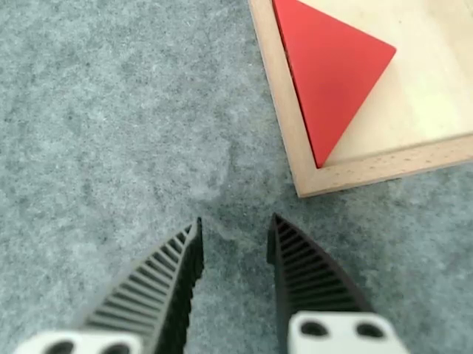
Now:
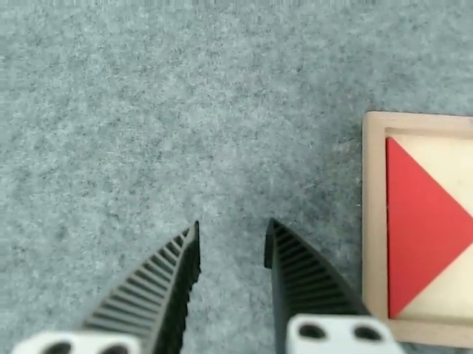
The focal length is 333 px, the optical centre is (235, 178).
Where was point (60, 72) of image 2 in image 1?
out of view
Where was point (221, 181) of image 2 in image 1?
[101, 85]
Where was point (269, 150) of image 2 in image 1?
[147, 39]
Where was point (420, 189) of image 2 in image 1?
[311, 27]
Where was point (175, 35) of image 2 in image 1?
out of view
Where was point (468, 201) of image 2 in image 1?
[369, 28]
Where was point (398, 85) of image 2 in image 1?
out of view
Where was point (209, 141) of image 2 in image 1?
[82, 48]
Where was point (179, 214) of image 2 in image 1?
[62, 131]
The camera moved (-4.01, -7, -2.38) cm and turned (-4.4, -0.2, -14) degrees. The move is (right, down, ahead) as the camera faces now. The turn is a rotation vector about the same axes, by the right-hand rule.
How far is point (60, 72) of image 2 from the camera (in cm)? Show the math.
In image 1: out of view, so can't triangulate
Estimated depth ≈ 19.5 cm
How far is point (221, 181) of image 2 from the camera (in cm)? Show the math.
In image 1: (101, 85)
Lens distortion: small
Without the rotation = (101, 85) rotated by (4.4, 0.2, 14) degrees = (129, 26)
Disparity in y = 26 − 181 = -155 px
Pixels from centre = 26 − 178 = -152 px
Depth = (focal length × move down − pixels from centre × move ahead) ÷ disparity = (333 × (-7) − (-152) × (-2.38)) ÷ (-155) = (-2331 − 361.76) ÷ (-155) = -2692.76 ÷ (-155) = 17.4 cm
